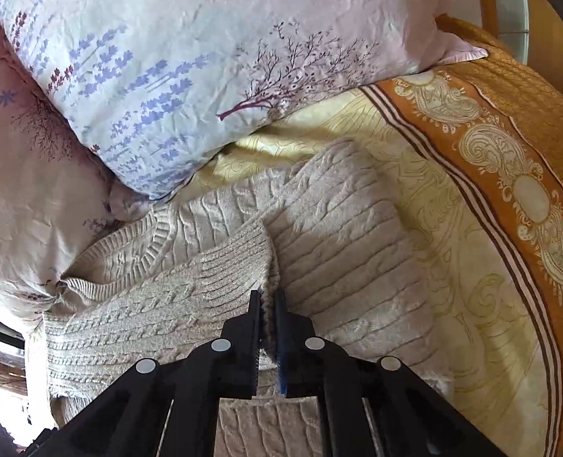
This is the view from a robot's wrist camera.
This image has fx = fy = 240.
distance camera the sleeve at x=229, y=263
[1] 15.6 cm
[2] 9.8 cm
1
Looking at this photo, what's the depth of pixel x=312, y=273?
[1] 12.4 cm
[2] 8.5 cm
1
At what distance from the camera does pixel x=453, y=256 appear?
[1] 6.0 cm
[2] 11.2 cm
2
Check whether pixel x=132, y=170 lies at a greater depth than pixel x=318, y=177.
[1] No
[2] Yes
2
how far apart the sleeve at x=229, y=263 and pixel x=236, y=130
[1] 32.6 cm
[2] 11.1 cm
[3] 19.1 cm
2
depth of pixel x=189, y=265
[1] 62.3 cm
[2] 17.4 cm
[3] 32.9 cm
[4] 9.2 cm
2
